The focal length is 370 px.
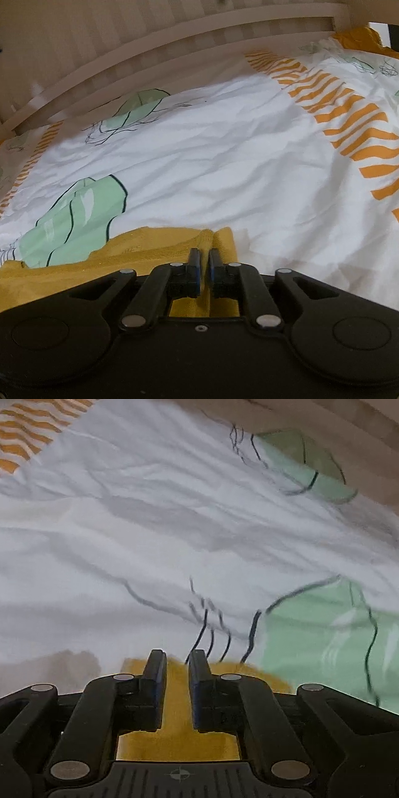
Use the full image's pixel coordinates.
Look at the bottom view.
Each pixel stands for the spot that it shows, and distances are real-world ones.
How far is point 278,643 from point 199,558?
96 millimetres

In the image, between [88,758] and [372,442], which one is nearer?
[88,758]

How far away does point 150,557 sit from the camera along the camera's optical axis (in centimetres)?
29.2

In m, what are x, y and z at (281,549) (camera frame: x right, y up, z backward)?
(0.085, 0.049, -0.374)

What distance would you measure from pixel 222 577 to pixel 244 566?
0.03 metres

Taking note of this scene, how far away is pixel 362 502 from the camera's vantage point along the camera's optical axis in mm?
605

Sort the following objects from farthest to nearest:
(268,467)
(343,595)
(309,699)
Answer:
1. (268,467)
2. (343,595)
3. (309,699)

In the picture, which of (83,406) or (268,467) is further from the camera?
(268,467)

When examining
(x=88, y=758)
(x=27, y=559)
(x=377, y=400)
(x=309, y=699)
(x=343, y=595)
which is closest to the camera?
(x=88, y=758)

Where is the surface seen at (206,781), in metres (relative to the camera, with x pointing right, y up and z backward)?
(0.002, -0.033, -0.061)

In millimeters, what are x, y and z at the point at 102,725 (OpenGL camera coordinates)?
(-20, -27, -75)

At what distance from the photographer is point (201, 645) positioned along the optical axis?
0.25 metres

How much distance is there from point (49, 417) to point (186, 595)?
0.31 meters

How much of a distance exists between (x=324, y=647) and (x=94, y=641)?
0.19 m

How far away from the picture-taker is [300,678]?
0.873ft

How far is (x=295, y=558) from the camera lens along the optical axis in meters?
0.37

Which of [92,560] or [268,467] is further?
[268,467]

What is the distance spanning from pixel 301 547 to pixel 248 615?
143 millimetres

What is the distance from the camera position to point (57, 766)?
62mm

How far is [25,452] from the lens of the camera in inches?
13.18

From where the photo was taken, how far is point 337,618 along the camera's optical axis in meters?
0.33

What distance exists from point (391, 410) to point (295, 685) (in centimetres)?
87.9

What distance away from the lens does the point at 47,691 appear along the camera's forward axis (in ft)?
0.29
